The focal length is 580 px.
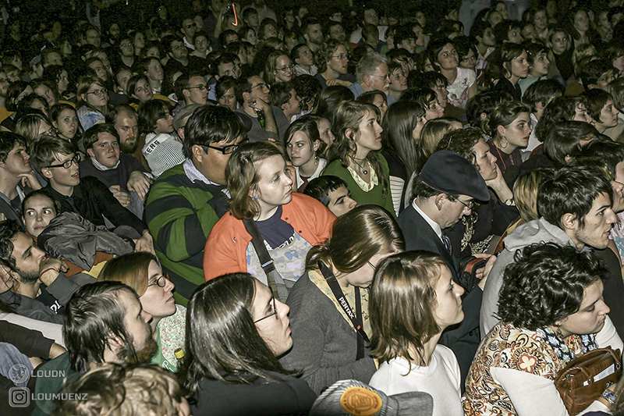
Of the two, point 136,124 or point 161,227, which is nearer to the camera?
point 161,227

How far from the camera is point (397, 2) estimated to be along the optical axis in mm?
12320

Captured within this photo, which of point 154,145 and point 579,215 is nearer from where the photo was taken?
point 579,215

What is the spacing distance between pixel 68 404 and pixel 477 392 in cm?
156

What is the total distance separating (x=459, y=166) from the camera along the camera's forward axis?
10.7 ft

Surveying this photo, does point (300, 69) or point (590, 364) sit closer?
point (590, 364)

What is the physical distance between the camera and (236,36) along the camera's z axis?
9844 mm

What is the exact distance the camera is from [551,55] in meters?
8.48

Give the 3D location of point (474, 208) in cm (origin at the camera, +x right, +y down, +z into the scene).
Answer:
(106, 0, 382)

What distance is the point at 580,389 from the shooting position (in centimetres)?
232

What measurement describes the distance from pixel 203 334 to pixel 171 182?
58.4 inches

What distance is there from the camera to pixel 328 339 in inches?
99.9

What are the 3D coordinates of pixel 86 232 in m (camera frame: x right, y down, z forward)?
(-1.46, 0.16, 3.79)

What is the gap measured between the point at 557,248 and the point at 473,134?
1.80m

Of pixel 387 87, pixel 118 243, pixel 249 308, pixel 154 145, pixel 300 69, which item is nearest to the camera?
pixel 249 308

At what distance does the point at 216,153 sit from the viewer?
10.7 feet

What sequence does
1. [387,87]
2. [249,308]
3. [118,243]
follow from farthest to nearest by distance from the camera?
[387,87]
[118,243]
[249,308]

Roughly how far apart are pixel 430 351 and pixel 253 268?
1.05 metres

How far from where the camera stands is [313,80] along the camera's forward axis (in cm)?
632

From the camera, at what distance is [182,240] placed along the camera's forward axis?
3096 mm

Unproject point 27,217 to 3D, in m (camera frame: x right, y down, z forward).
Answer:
(-1.93, 0.06, 3.96)

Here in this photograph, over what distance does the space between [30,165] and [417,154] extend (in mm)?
3113

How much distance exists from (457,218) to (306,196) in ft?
2.84
